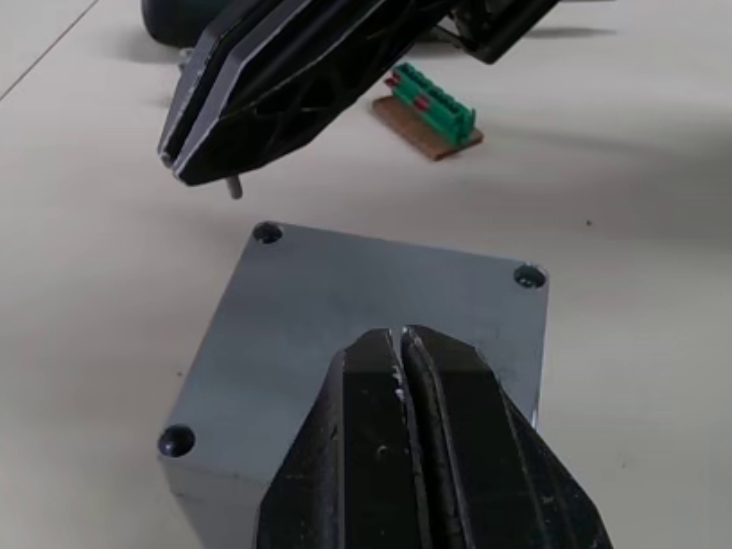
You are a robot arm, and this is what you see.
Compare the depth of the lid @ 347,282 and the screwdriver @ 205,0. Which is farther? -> the screwdriver
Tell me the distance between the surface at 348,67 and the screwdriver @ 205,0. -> ~7.8 inches
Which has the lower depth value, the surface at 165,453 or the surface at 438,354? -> The surface at 438,354, it seems.
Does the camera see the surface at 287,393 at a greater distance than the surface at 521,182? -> No
